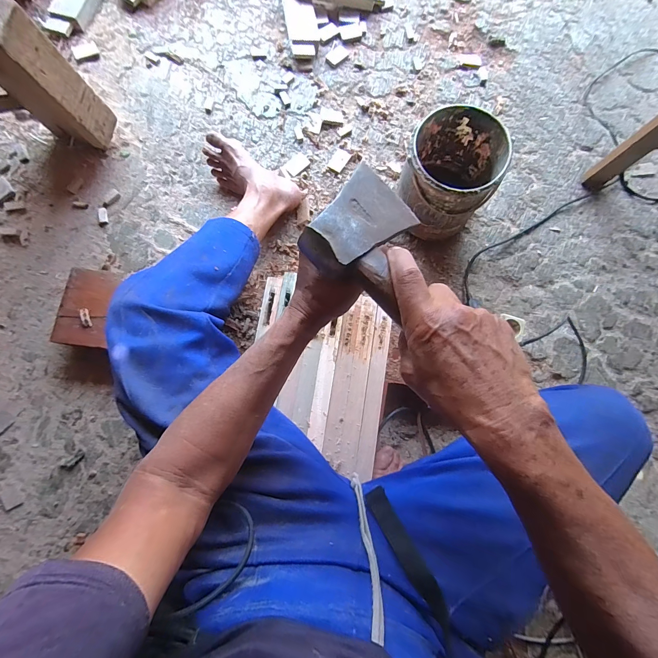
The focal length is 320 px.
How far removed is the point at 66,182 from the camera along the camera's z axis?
28.05 inches

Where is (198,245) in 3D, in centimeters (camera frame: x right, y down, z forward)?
(-21.4, -13.8, 52.9)

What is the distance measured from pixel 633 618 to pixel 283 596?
264 millimetres

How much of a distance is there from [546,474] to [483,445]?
1.64 inches

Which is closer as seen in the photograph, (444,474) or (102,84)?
(444,474)

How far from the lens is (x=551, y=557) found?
225 millimetres

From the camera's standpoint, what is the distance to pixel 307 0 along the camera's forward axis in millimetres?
809

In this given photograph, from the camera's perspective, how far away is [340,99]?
805 mm

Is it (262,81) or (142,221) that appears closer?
(142,221)

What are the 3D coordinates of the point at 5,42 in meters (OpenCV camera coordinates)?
(-0.469, -0.415, 0.466)

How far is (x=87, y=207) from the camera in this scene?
0.714 m

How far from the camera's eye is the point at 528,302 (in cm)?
71.4

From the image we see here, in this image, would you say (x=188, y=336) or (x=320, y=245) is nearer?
(x=320, y=245)

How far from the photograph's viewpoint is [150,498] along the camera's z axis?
27.1 cm

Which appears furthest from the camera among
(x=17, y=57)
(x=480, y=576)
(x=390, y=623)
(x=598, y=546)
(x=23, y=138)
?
(x=23, y=138)

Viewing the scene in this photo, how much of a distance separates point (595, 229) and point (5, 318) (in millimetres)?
1304

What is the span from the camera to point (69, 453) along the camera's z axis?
63.1 centimetres

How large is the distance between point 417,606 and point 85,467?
64.2cm

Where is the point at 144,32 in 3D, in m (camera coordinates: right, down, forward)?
(-0.461, -0.743, 0.804)

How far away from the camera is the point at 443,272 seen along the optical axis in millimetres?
724

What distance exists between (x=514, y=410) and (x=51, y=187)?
37.79 inches

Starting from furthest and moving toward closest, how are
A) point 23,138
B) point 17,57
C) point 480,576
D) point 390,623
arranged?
1. point 23,138
2. point 17,57
3. point 480,576
4. point 390,623

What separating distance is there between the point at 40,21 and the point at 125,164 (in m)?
0.424
